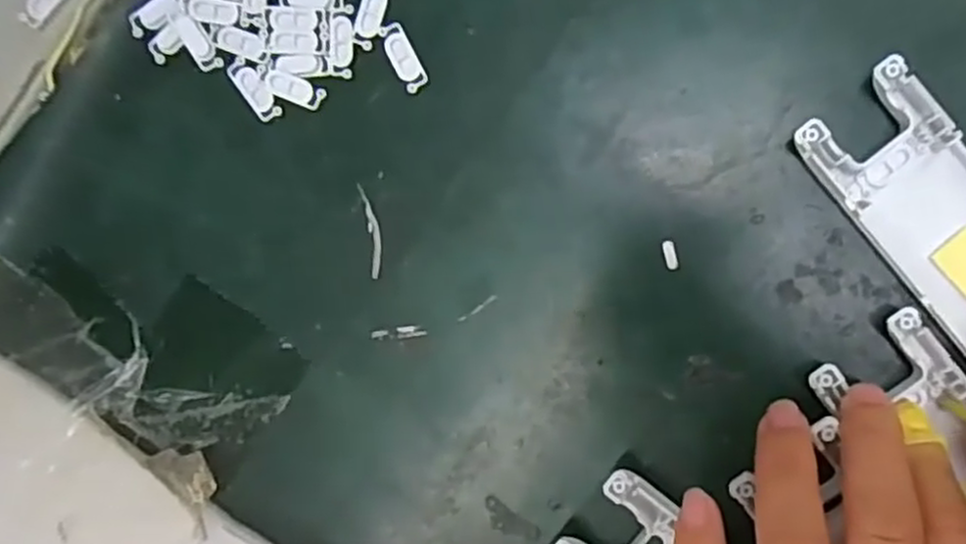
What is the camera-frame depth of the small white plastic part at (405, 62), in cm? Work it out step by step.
Edges: (386, 27), (420, 89)
Physical size across the view ≈ 2.4 cm
Size in the image = sqrt((420 - 386)^2 + (89 - 27)^2) = 71 px
Focal length ≈ 730 px
Depth = focal length * physical size / size in the image = 730 * 2.4 / 71 = 24.7 cm
